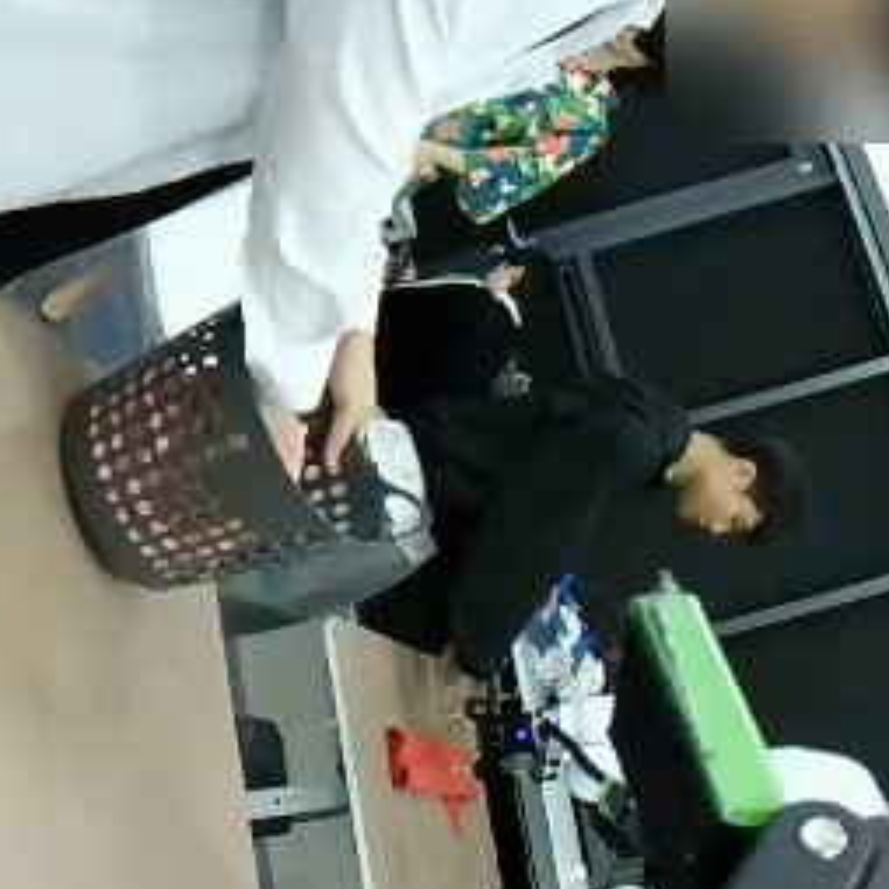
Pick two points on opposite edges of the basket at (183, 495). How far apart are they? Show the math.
Actual size ≈ 19.5 cm
Edges: (146, 358), (265, 564)
Apparent size = √((265 - 146)² + (564 - 358)²) = 238 px
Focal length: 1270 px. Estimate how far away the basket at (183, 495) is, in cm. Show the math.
Distance = focal length · actual size / apparent size = 1270 · 19.5 / 238 = 104.1 cm
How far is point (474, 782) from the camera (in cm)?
269.5
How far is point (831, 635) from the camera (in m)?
4.264
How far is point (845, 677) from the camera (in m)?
4.189
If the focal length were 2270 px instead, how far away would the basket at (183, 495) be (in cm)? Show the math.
Distance = focal length · actual size / apparent size = 2270 · 19.5 / 238 = 186.0 cm
